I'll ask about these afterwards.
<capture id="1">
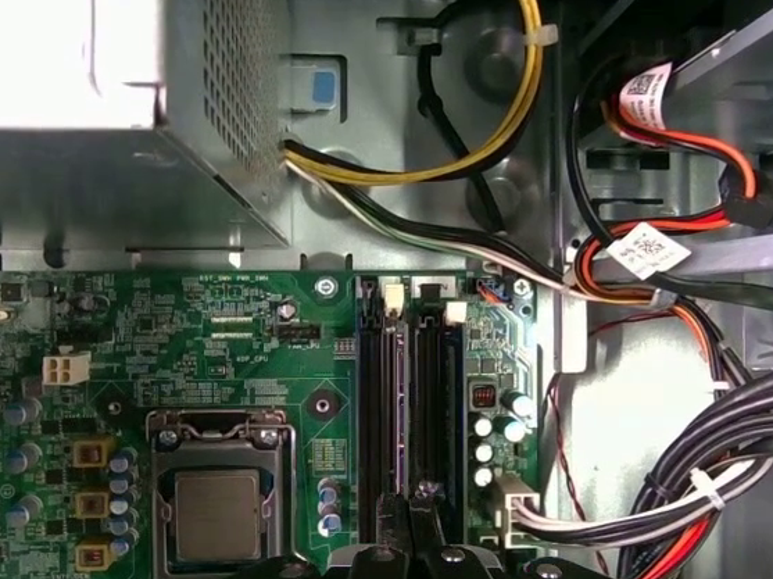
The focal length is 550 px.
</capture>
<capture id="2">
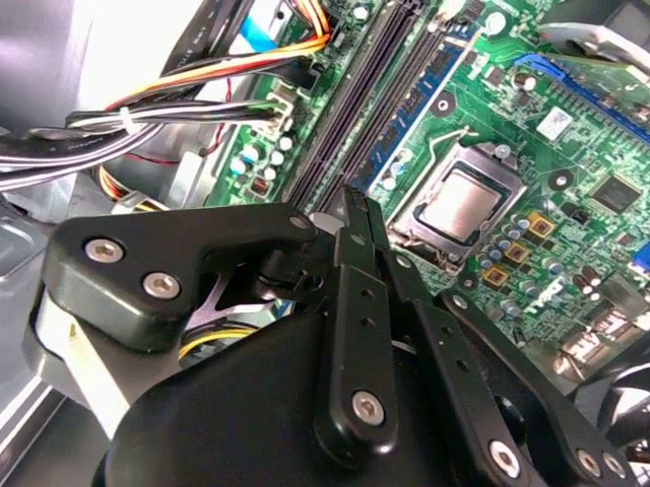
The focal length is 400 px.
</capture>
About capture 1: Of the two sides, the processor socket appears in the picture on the left.
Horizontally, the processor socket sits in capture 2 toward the right.
